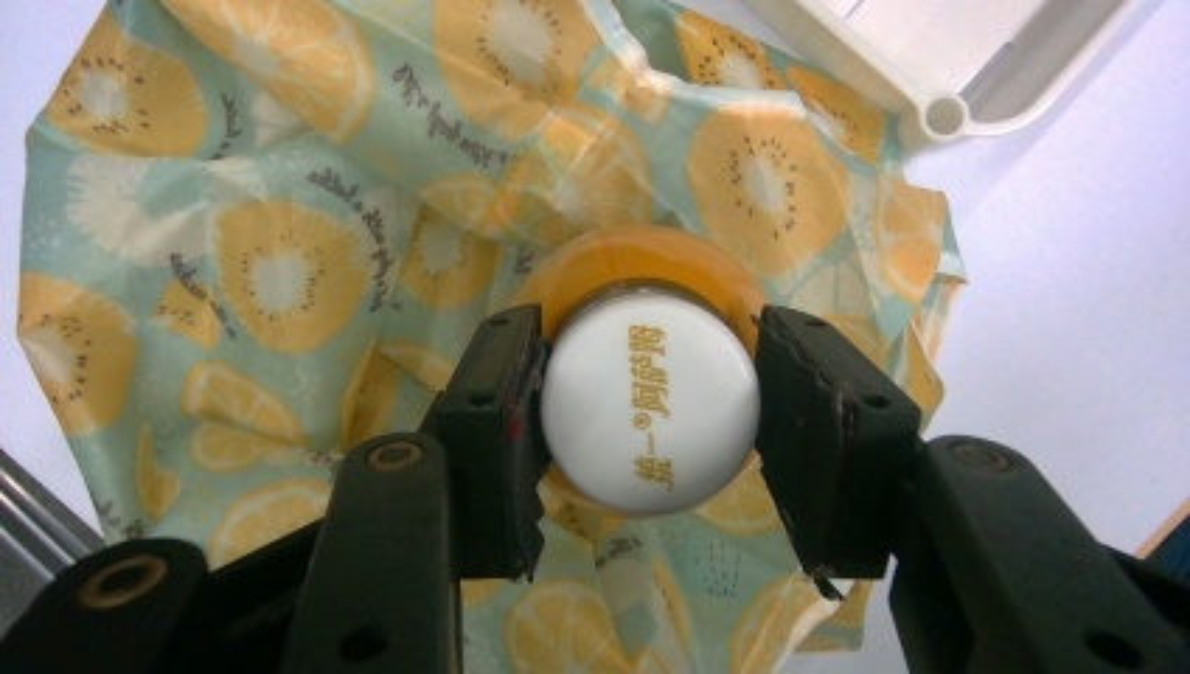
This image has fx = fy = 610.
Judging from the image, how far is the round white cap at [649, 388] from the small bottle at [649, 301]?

1.3 cm.

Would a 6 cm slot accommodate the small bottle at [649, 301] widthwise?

Yes.

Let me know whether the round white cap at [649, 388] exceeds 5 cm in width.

No.

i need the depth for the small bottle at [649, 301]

9.1 cm.

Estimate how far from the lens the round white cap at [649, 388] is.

9.1 cm.

